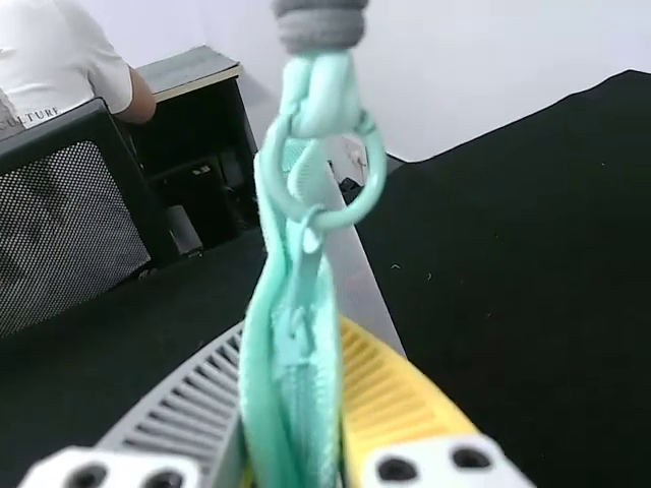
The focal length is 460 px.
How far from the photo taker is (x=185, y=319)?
0.421m

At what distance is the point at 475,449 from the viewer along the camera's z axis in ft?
0.253

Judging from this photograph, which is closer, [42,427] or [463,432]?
[463,432]

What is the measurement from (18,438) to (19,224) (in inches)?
10.41

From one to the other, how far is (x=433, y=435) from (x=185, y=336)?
0.350 meters

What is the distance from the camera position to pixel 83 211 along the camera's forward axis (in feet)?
1.852

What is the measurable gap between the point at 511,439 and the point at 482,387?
3.8 cm

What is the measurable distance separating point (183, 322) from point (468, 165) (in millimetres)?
355

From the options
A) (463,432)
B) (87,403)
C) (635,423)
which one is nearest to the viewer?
(463,432)

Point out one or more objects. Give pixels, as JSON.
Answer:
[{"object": "grey bead", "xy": [319, 17]}, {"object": "zip pull ring", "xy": [329, 178]}, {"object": "dark mesh chair", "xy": [62, 233]}]

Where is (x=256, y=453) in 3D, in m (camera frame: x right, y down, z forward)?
(-0.011, 0.042, 0.091)

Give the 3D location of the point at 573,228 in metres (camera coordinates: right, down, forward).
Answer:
(0.228, -0.009, 0.409)

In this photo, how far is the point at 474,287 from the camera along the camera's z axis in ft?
1.237

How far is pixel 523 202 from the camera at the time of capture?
1.488 feet

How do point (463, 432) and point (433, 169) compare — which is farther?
point (433, 169)

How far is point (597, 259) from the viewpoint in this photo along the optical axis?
1.225 feet

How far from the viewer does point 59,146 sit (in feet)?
1.659

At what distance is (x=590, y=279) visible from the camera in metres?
0.359
